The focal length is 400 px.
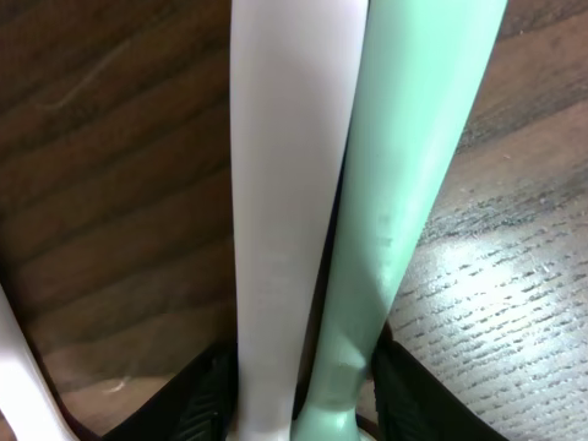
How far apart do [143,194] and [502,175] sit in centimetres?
7.3

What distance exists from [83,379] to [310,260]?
0.065 m

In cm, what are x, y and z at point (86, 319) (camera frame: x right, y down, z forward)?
(-4.8, 2.3, 9.2)

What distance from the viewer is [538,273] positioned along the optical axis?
0.087m

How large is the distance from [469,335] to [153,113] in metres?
0.085

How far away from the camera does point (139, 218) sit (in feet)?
0.273

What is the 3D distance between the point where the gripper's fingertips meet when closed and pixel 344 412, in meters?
0.018

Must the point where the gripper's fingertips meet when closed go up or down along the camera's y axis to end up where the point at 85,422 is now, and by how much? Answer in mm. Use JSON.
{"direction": "down", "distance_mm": 18}

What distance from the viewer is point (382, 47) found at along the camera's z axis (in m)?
0.066

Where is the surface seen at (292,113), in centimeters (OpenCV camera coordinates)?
(0.0, -1.9, 7.1)

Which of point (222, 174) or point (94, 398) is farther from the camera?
point (94, 398)

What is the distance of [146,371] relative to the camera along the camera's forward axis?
97 mm

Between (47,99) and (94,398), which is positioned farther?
(94,398)

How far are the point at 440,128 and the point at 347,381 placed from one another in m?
0.060

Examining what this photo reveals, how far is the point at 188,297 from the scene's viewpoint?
0.089 m

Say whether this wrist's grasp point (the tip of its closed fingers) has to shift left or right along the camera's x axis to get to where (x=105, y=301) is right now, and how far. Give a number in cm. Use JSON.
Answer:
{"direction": "left", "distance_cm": 4.3}

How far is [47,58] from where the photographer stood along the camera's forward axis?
73mm

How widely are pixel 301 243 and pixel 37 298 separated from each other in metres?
0.061

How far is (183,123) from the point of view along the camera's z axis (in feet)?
0.250

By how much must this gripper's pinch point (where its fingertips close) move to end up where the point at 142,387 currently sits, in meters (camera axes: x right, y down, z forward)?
(-0.038, 0.008, 0.003)

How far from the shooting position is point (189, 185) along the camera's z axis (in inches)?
3.17

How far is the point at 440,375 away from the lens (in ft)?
0.318

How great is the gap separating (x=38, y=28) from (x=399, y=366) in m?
0.091

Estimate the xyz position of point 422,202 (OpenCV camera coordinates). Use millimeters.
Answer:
(25, -3, 78)
